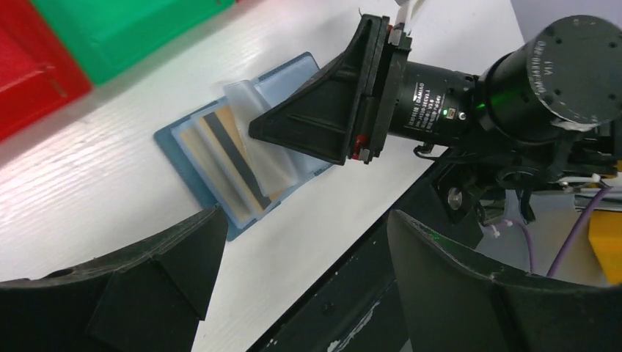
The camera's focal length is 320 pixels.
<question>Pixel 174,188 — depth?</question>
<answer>24.1 cm</answer>
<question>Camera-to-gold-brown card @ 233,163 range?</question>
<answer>26.3 cm</answer>
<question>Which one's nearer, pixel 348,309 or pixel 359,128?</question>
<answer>pixel 359,128</answer>
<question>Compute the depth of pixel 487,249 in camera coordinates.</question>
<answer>46.0 cm</answer>
